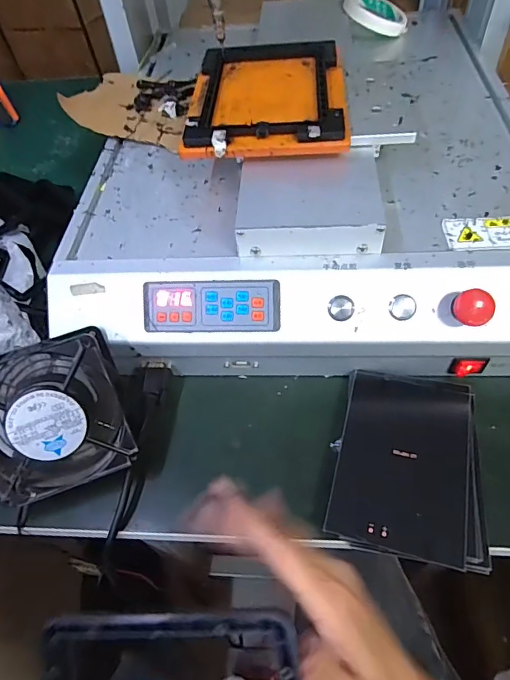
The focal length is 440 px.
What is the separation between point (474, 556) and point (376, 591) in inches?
7.88

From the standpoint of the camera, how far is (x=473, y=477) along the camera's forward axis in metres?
0.36

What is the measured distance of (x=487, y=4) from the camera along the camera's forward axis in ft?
1.80

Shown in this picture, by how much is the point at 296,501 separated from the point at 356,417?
0.09 m

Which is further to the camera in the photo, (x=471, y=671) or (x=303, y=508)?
(x=471, y=671)

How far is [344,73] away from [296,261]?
0.788 ft

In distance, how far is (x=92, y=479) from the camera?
377 mm

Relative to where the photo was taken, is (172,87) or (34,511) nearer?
(34,511)

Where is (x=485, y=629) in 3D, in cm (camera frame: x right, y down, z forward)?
(38.0, 47.8, 73.2)

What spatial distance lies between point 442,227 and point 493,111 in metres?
0.21

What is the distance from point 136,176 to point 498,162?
0.36 meters

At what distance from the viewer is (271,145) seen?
0.39 meters

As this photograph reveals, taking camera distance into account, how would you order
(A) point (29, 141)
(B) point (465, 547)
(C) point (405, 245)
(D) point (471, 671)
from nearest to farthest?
(B) point (465, 547)
(C) point (405, 245)
(D) point (471, 671)
(A) point (29, 141)

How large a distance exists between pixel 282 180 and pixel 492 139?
0.23 metres

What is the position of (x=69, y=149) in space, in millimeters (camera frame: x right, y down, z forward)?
(-318, -327, 760)

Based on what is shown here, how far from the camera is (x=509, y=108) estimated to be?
0.48 meters

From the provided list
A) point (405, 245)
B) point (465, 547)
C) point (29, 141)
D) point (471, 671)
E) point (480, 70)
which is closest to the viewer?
point (465, 547)

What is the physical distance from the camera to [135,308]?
38.2cm

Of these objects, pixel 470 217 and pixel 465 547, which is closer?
pixel 465 547

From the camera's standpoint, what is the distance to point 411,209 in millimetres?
399

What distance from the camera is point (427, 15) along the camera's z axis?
686mm

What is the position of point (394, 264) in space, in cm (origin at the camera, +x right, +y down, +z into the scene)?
(11.4, -6.2, 36.1)

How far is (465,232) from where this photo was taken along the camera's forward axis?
0.38 metres
